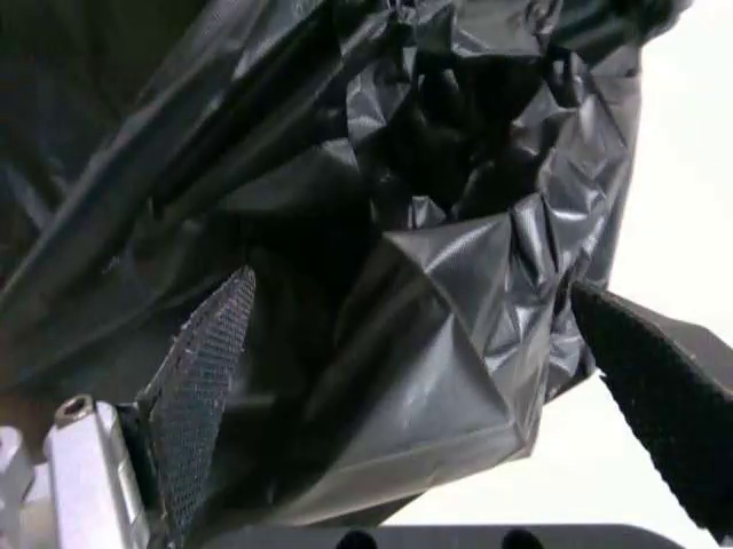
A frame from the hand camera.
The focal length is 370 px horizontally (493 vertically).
Question: Say the depth of the spot at x=690, y=256.
Answer: Seen from the camera, the spot at x=690, y=256 lies at a depth of 322mm.

Question: Does the spot at x=657, y=289 sit beyond the 260mm mark from the camera?
Answer: Yes.

Question: Please determine how far apart the spot at x=679, y=265 and the spot at x=675, y=203 are.
Answer: Going straight from the spot at x=679, y=265 to the spot at x=675, y=203 covers 42mm.

